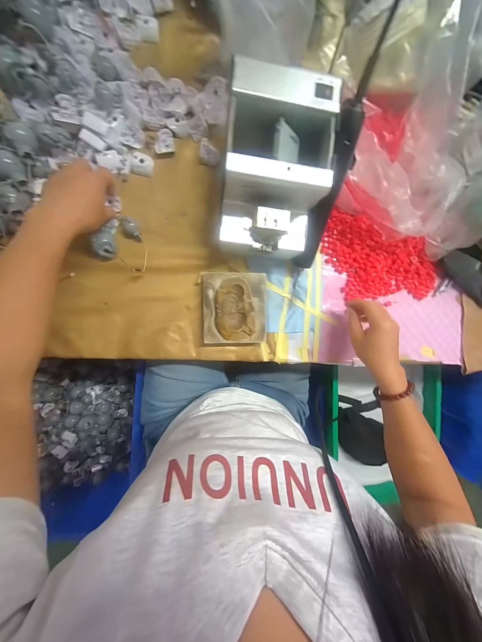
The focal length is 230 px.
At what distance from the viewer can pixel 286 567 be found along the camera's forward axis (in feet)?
0.50

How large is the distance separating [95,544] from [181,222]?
393mm

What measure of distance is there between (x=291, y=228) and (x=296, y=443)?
0.932 ft

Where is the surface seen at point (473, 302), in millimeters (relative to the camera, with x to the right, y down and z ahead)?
(474, -37, 469)

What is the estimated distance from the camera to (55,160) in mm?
346

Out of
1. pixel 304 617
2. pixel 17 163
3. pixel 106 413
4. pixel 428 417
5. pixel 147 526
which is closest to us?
pixel 304 617

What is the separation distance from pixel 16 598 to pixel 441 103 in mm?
705

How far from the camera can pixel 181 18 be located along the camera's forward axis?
0.38 meters

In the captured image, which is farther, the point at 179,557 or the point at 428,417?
the point at 428,417

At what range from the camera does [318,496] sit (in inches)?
7.89

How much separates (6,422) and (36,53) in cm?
48.1

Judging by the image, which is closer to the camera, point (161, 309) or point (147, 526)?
point (147, 526)

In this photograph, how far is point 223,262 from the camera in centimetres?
39.2

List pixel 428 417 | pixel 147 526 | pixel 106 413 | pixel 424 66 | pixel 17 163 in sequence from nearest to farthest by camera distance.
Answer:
pixel 147 526 → pixel 17 163 → pixel 424 66 → pixel 106 413 → pixel 428 417

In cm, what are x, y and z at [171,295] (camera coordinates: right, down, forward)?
(-11.6, -4.3, 38.7)

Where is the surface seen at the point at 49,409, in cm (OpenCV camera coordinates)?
(-50.7, 23.6, 60.9)

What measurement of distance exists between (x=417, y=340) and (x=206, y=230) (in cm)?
45.9

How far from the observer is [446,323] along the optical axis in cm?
46.2

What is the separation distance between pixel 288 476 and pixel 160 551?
0.12m

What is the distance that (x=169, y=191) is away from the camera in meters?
0.38

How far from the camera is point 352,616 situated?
136 mm

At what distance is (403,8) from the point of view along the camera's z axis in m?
0.31

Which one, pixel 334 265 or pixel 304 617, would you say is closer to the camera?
pixel 304 617
